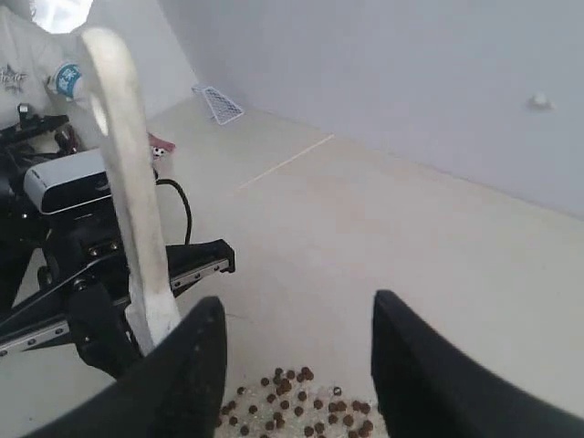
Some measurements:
(1) Kindly provide the distance between the point at [97, 319] and the point at [380, 78]. Answer in centimeters. A rough figure will do. Just the number.
Solution: 54
(2) what is distance of the point at [97, 319] to the camera
Answer in centimeters. A rough figure will do. Just the number.
Solution: 25
(3) Depth of the point at [123, 424] from the viewer? Answer in centimeters. A rough figure will do. Just the number.
Solution: 6
(4) Is the point at [14, 45] located more distant from the camera compared to the point at [494, 285]? Reply YES or NO.
Solution: YES
(5) I'd like to know the distance between the point at [123, 424] and the point at [284, 132]. Answer in centimeters. A rough figure will do. Just the number.
Solution: 102
